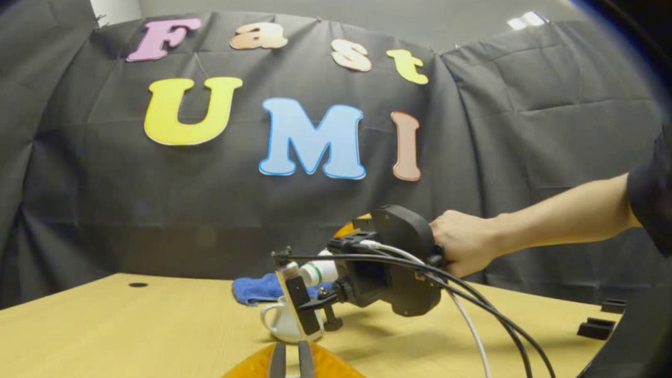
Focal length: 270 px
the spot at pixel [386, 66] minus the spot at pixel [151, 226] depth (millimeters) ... 441
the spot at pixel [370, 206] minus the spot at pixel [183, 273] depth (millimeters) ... 235
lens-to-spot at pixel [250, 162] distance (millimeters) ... 849
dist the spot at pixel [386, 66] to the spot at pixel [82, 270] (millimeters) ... 1587
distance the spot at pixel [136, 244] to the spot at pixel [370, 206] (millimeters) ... 823
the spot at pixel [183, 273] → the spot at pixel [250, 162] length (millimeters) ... 473
